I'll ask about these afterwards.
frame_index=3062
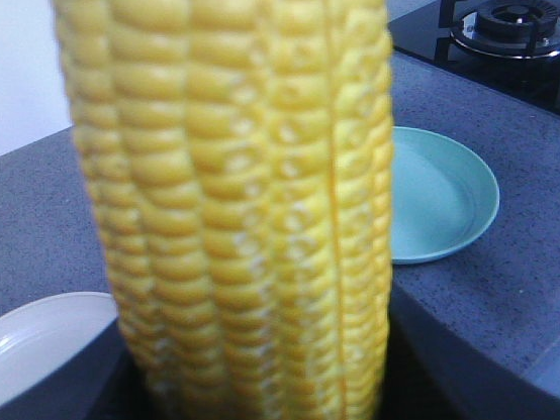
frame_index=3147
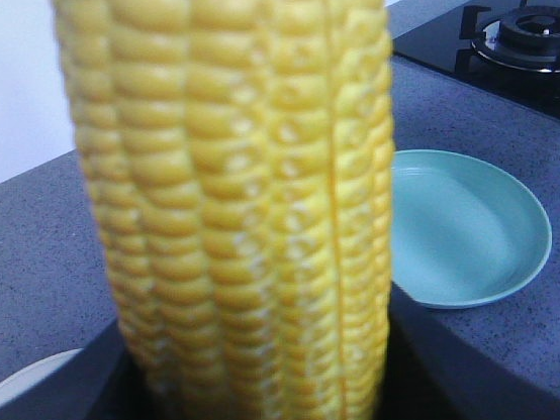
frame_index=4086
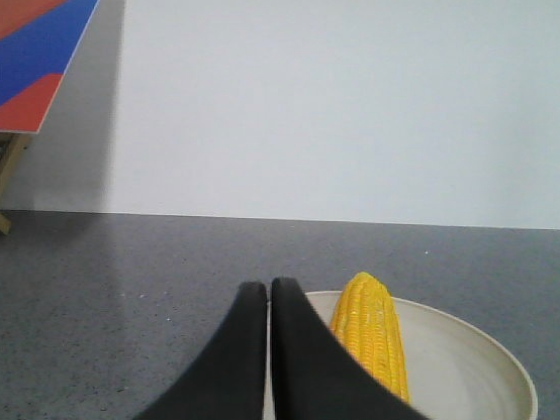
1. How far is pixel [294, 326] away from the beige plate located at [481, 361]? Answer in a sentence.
The actual distance between pixel [294, 326] and the beige plate located at [481, 361] is close to 13 inches.
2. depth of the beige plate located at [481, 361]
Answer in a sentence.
The distance from the camera to the beige plate located at [481, 361] is 14 inches.
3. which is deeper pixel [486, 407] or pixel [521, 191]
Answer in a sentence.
Comparing pixel [521, 191] and pixel [486, 407], the more distant object is pixel [521, 191].
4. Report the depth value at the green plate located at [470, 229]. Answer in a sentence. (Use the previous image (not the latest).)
From the lens, the green plate located at [470, 229] is about 19 inches away.
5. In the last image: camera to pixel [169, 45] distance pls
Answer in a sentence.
Looking through the camera, pixel [169, 45] is about 26 inches away.
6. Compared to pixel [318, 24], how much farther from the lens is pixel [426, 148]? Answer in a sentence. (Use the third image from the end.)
From the viewpoint, pixel [426, 148] is farther than pixel [318, 24] by approximately 19 inches.
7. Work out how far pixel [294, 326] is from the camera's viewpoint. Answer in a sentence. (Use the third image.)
Looking through the camera, pixel [294, 326] is about 3 inches away.
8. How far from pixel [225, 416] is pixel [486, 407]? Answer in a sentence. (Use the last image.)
The distance of pixel [486, 407] from pixel [225, 416] is about 12 inches.
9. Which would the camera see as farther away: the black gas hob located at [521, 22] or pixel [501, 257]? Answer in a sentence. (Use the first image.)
Comparing the black gas hob located at [521, 22] with pixel [501, 257], the object at greater depth is the black gas hob located at [521, 22].
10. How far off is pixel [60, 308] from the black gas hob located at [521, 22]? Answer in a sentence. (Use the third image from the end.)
From the black gas hob located at [521, 22] to pixel [60, 308] it is 27 inches.
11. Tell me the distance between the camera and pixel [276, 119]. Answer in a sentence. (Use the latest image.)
The camera is separated from pixel [276, 119] by 27 inches.
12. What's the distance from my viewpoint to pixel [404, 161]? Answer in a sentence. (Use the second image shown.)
From where the picture was taken, pixel [404, 161] is about 21 inches away.
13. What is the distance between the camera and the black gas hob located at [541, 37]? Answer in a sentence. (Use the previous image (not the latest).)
The black gas hob located at [541, 37] has a depth from the camera of 26 inches.
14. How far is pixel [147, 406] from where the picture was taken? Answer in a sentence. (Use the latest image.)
Seen from the camera, pixel [147, 406] lies at a depth of 12 inches.
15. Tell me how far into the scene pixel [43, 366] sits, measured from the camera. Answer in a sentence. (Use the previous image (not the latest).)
The camera's distance to pixel [43, 366] comes out to 15 inches.
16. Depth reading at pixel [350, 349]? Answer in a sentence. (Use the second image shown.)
Pixel [350, 349] appears at a camera distance of 3 inches.
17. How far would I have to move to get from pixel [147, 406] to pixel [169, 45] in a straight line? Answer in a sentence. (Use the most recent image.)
The segment joining pixel [147, 406] and pixel [169, 45] has a length of 19 inches.
